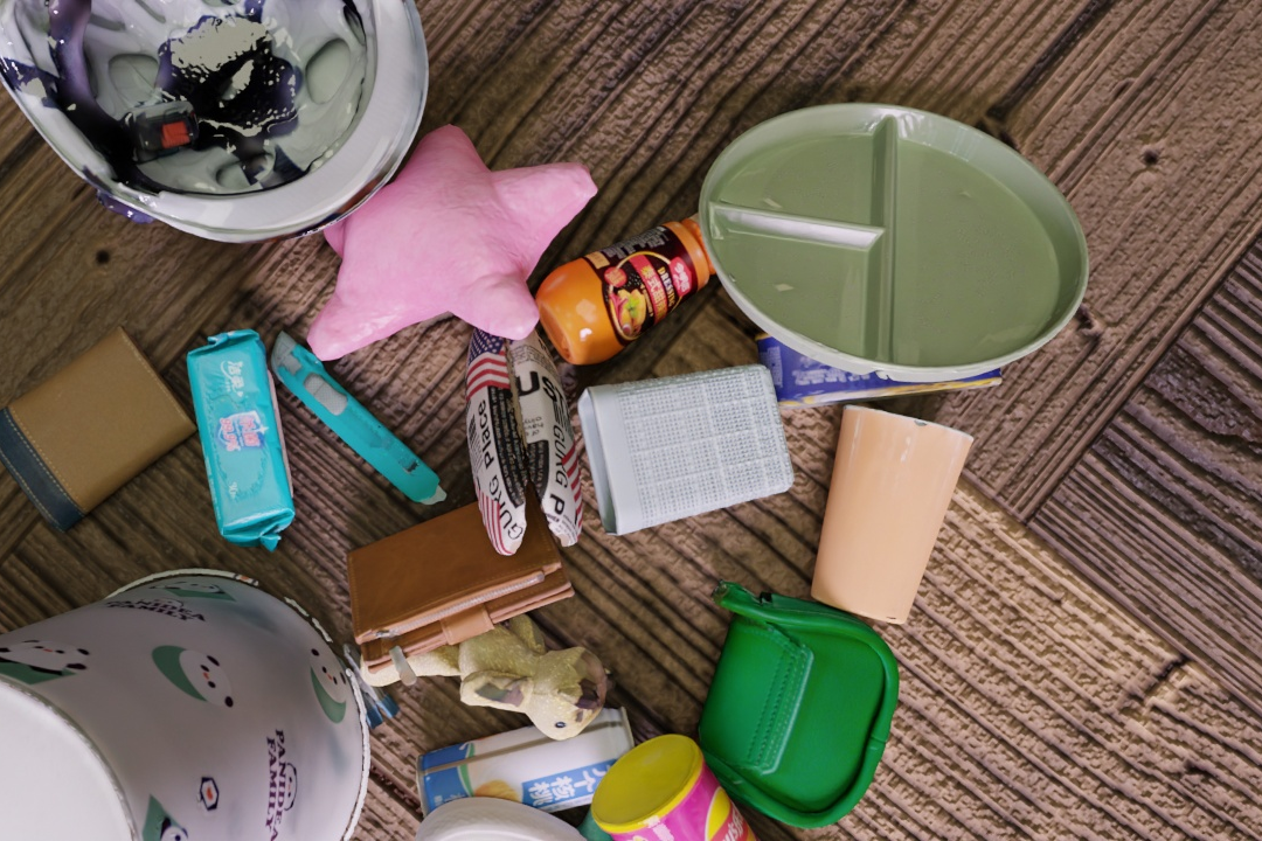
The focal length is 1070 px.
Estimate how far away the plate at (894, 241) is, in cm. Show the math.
Opposite edges: (704, 241), (1086, 241)
Actual size ≈ 23.2 cm
Apparent size = 1086 - 704 = 382 px
Depth = focal length * actual size / apparent size = 1070 * 23.2 / 382 = 65.0 cm
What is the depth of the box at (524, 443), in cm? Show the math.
Opposite edges: (476, 329), (514, 554)
Actual size ≈ 13.9 cm
Apparent size = sqrt((514 - 476)^2 + (554 - 329)^2) = 228 px
Depth = focal length * actual size / apparent size = 1070 * 13.9 / 228 = 65.2 cm
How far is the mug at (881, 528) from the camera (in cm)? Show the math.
Opposite edges: (913, 417), (863, 617)
Actual size ≈ 12.8 cm
Apparent size = sqrt((913 - 863)^2 + (617 - 417)^2) = 206 px
Depth = focal length * actual size / apparent size = 1070 * 12.8 / 206 = 66.5 cm
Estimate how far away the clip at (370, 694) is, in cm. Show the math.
Opposite edges: (347, 643), (379, 726)
Actual size ≈ 5.7 cm
Apparent size = sqrt((379 - 347)^2 + (726 - 643)^2) = 89 px
Depth = focal length * actual size / apparent size = 1070 * 5.7 / 89 = 68.5 cm
